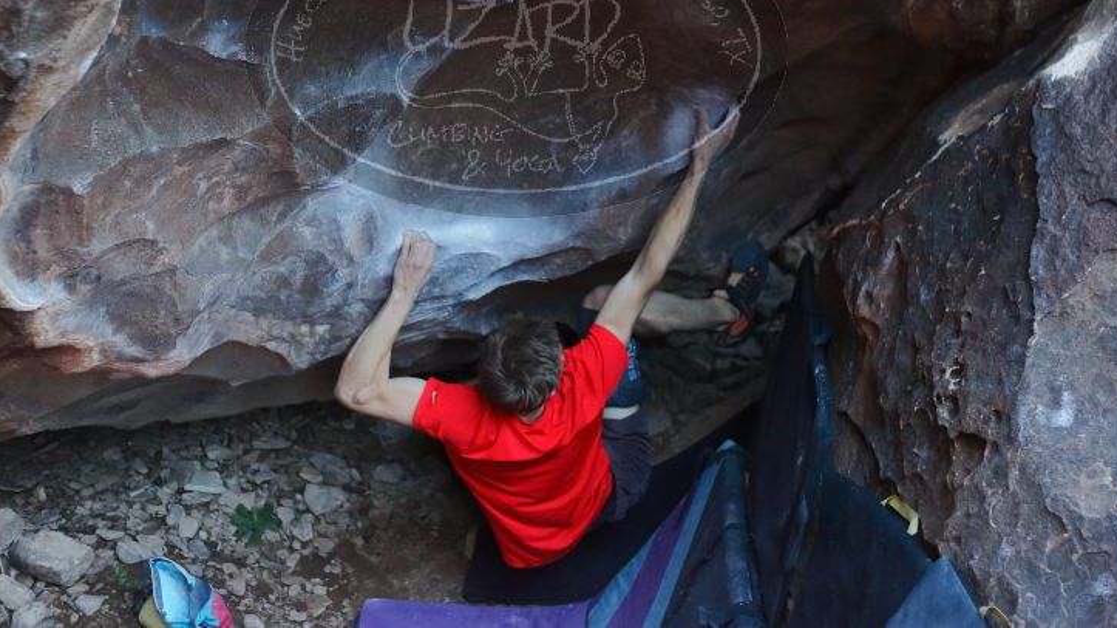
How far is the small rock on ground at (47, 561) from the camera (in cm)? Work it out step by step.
Endpoints: (16, 540), (86, 572)
Actual size ≈ 16.1 cm
Apparent size = √((86 − 16)² + (572 − 540)²) = 77 px
Focal length ≈ 1230 px
Distance = focal length × actual size ÷ apparent size = 1230 × 16.1 ÷ 77 = 257.2 cm
